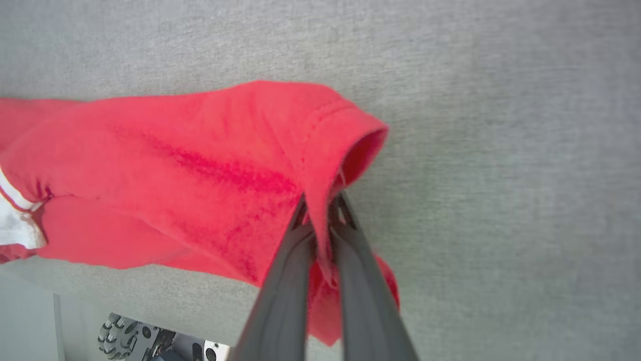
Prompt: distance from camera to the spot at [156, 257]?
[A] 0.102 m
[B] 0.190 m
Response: B

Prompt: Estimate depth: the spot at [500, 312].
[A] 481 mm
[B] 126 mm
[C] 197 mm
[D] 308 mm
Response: B

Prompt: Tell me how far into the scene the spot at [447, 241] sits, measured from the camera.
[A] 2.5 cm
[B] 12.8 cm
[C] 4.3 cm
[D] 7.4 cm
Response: B

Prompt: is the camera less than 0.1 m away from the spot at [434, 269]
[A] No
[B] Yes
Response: A

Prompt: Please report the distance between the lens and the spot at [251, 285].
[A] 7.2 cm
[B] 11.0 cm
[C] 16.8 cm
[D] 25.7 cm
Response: C

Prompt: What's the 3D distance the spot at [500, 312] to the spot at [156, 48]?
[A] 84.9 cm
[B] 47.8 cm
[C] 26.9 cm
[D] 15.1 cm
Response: C

